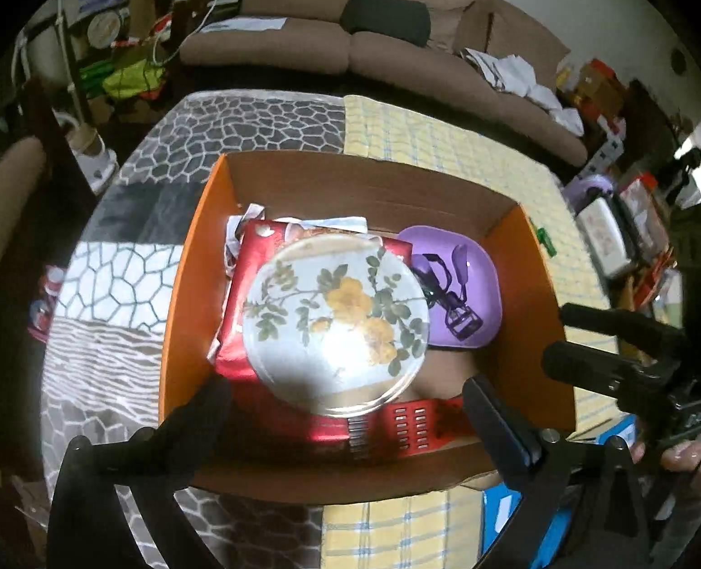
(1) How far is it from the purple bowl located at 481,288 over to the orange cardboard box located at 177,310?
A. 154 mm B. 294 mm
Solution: B. 294 mm
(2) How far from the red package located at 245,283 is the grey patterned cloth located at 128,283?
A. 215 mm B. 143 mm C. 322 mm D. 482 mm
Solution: B. 143 mm
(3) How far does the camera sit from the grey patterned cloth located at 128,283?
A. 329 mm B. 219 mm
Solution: B. 219 mm
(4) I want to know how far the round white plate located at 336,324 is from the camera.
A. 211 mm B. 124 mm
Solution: A. 211 mm
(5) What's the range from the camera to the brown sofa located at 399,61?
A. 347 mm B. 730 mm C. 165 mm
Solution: B. 730 mm
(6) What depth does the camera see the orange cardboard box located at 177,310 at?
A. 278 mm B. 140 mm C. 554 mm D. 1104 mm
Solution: B. 140 mm
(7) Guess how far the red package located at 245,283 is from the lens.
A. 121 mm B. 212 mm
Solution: B. 212 mm
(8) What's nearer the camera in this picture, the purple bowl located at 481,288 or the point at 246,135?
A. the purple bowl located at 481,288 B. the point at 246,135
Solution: A. the purple bowl located at 481,288
